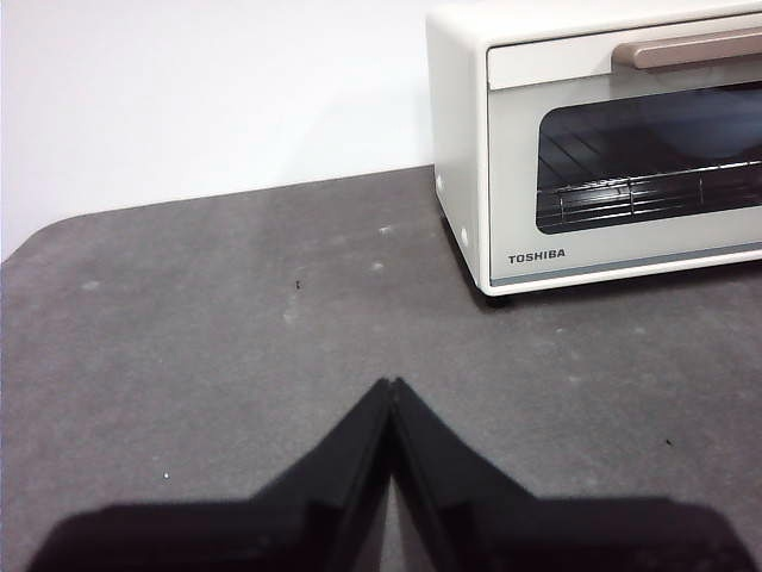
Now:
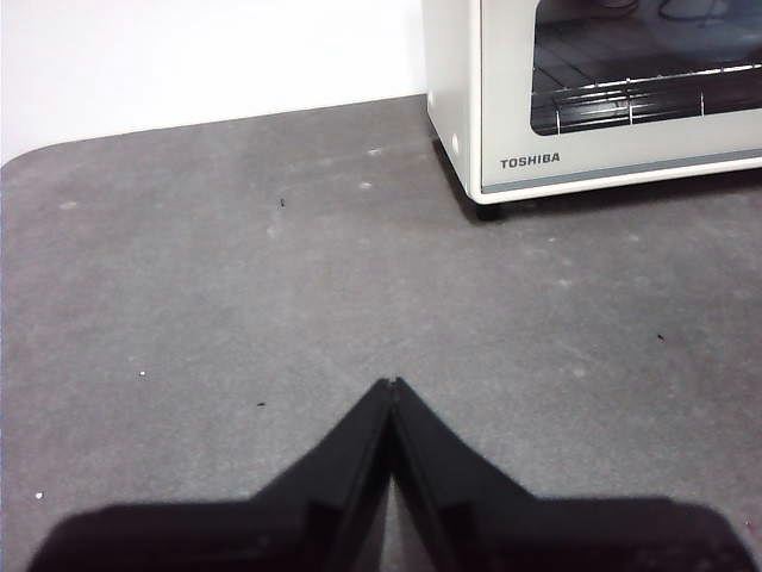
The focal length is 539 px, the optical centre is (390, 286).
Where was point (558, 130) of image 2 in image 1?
[563, 227]
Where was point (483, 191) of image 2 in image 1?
[493, 284]
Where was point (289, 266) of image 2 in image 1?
[306, 356]
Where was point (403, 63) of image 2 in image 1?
[411, 138]
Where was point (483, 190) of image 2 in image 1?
[493, 283]
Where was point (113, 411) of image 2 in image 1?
hidden
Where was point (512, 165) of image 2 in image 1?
[519, 260]
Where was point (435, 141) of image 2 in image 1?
[443, 218]
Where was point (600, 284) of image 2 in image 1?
[609, 381]
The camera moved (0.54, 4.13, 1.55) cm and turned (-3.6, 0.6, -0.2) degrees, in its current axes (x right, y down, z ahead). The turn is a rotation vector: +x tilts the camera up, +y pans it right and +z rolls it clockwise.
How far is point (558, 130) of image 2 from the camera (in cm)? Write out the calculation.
Match in image 1: (563, 227)
Lens distortion: small
Without the rotation = (563, 227) rotated by (3.6, -0.6, 0.2) degrees = (559, 193)
Disparity in y = 193 - 130 = 63 px
Pixels from centre = 193 - 286 = -93 px
Depth = (focal length · move down - pixels from centre · move ahead) / disparity = (539 · 4.13 - (-93) · 1.55) / 63 = (2226.07 - (-144.15)) / 63 = 2370.22 / 63 = 37.6 cm
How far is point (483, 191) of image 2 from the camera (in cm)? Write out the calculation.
Match in image 1: (493, 284)
Lens distortion: small
Without the rotation = (493, 284) rotated by (3.6, -0.6, 0.2) degrees = (487, 250)
Disparity in y = 250 - 191 = 59 px
Pixels from centre = 250 - 286 = -36 px
Depth = (focal length · move down - pixels from centre · move ahead) / disparity = (539 · 4.13 - (-36) · 1.55) / 59 = (2226.07 - (-55.8)) / 59 = 2281.87 / 59 = 38.7 cm
